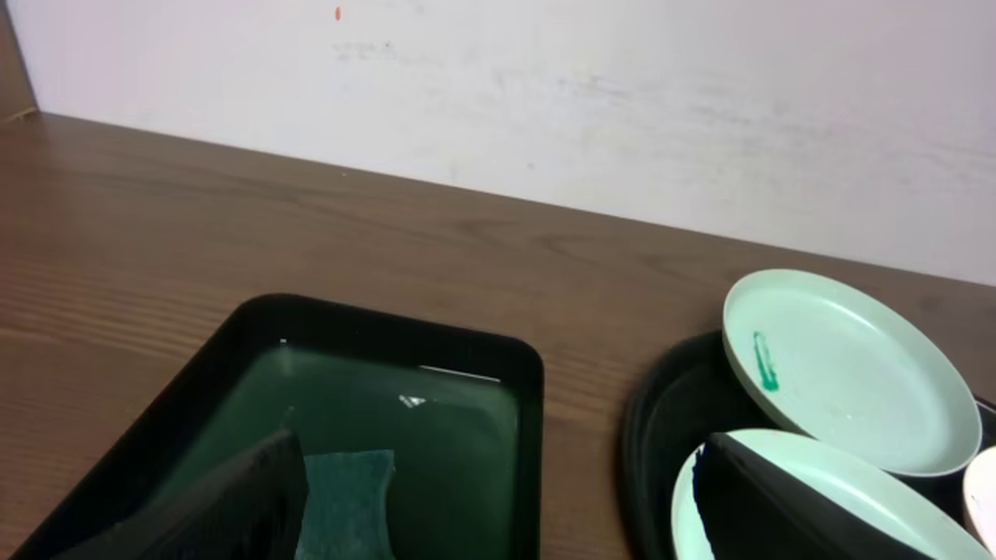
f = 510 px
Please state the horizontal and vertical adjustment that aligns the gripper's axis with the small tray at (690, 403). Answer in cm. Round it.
13 cm right, 16 cm down.
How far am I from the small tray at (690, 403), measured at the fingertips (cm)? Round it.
29 cm.
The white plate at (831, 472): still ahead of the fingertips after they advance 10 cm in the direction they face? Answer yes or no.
Yes.
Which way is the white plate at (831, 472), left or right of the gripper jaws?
Right.
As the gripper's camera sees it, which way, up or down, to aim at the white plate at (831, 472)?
Down.
